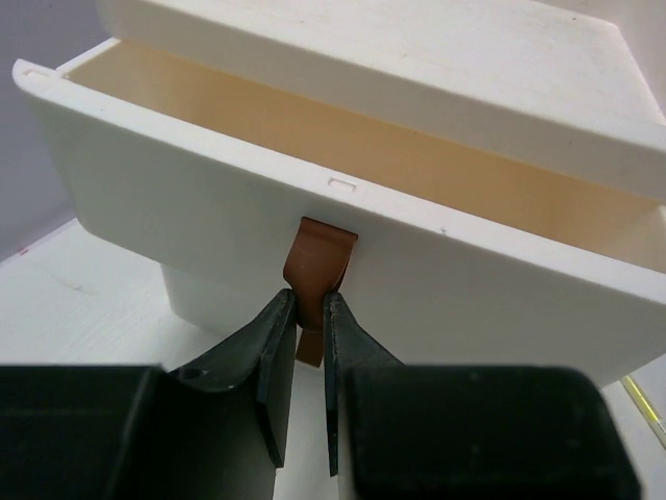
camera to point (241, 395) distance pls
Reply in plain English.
Along the camera's viewing axis, point (241, 395) is 6.1 cm out.
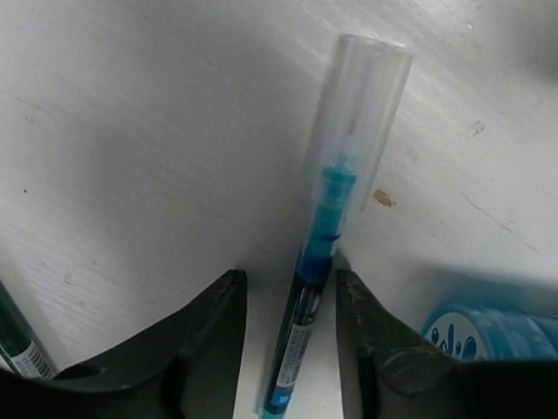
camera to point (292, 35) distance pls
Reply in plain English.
Along the camera's viewing axis, point (292, 35) is 11.1 cm out.
